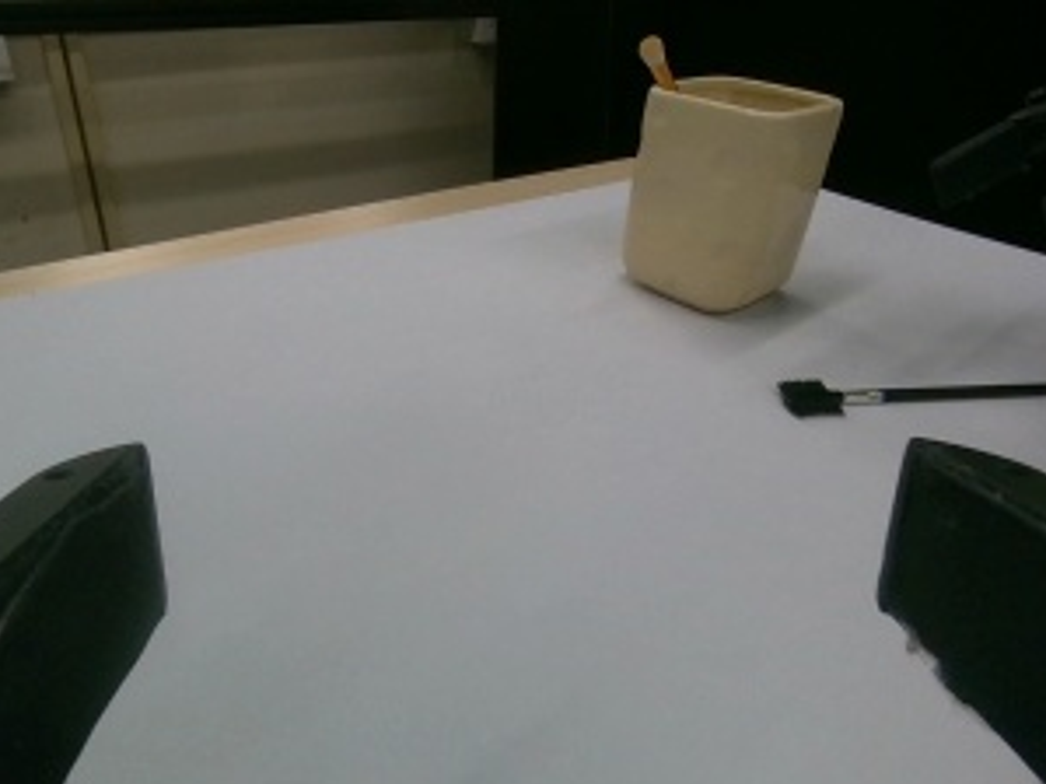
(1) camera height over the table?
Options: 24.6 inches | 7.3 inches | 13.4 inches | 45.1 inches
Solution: 7.3 inches
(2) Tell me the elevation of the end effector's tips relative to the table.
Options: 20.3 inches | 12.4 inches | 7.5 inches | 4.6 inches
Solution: 4.6 inches
